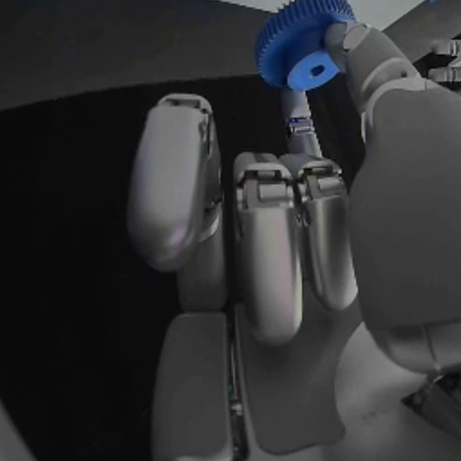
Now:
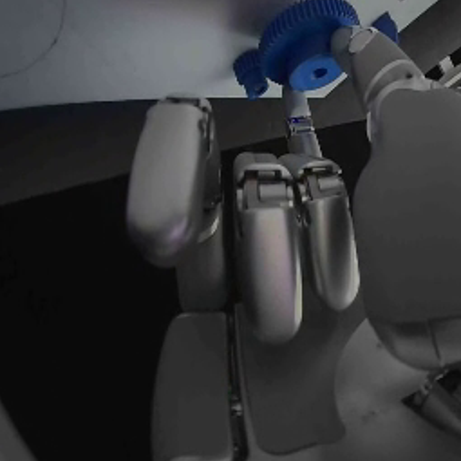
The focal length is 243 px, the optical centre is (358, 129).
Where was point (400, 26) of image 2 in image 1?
out of view
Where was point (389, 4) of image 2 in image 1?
out of view
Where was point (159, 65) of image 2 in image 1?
out of view
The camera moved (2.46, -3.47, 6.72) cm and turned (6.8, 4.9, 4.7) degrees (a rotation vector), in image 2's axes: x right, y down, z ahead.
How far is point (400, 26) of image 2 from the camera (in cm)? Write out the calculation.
Same point in image 1: out of view, so can't triangulate
Depth ~ 25.5 cm
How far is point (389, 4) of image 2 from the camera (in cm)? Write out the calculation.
Same point in image 1: out of view, so can't triangulate
Depth ~ 20.3 cm
